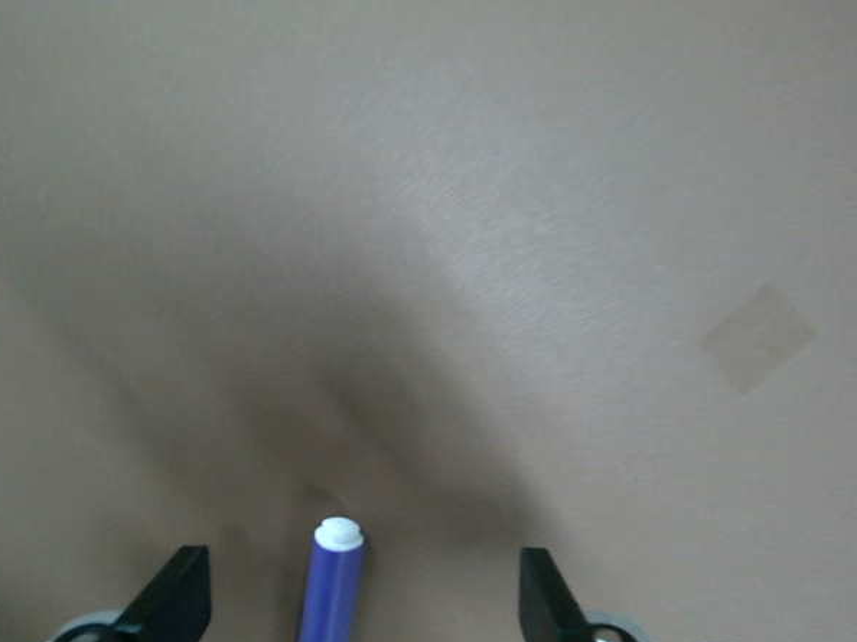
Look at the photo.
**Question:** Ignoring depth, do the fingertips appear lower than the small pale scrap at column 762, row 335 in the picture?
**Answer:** Yes

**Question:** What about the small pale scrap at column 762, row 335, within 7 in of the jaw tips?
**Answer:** Yes

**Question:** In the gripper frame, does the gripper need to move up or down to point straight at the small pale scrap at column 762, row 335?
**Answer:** Up

